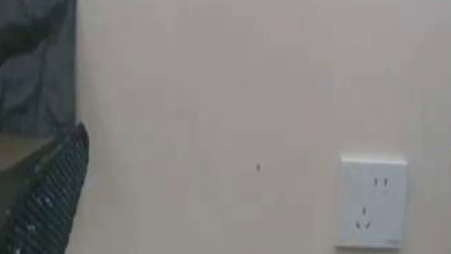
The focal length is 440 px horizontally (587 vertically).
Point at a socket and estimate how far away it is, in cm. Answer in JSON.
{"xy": [371, 202], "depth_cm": 58.6}
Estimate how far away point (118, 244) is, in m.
0.575
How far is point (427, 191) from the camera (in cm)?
59.0
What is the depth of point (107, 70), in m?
0.542
